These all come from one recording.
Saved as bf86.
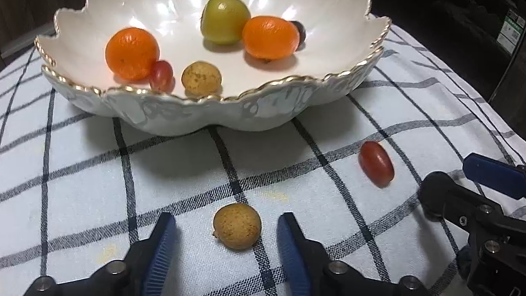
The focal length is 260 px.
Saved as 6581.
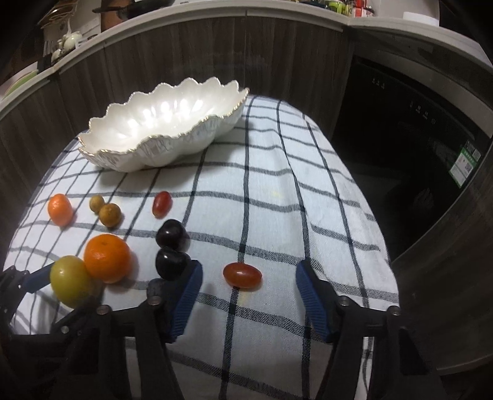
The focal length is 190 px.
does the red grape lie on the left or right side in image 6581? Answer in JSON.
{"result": "left"}
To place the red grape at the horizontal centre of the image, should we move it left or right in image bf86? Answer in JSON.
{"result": "left"}
